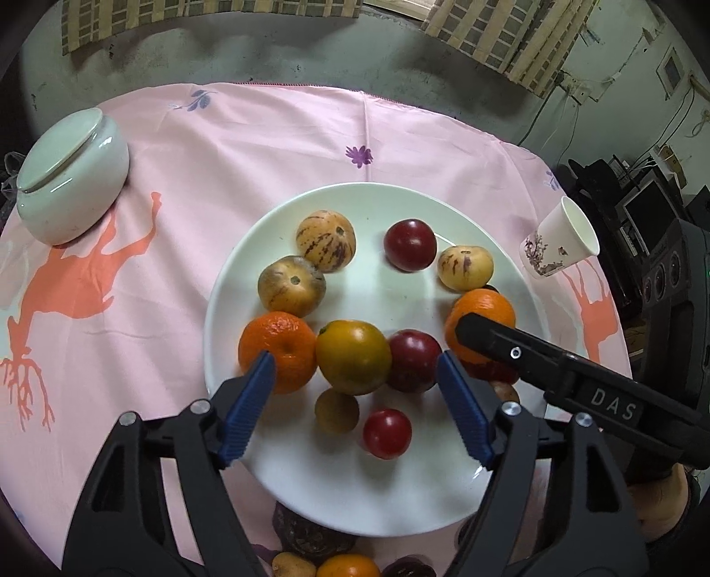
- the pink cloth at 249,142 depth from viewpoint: 23.7 cm.
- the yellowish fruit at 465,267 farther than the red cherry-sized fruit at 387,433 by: 5.7 cm.
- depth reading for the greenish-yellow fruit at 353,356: 13.4 cm.
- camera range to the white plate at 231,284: 15.3 cm.
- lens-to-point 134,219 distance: 17.6 cm.
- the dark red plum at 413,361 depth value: 14.9 cm.
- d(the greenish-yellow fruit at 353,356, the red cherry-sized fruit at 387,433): 5.1 cm.
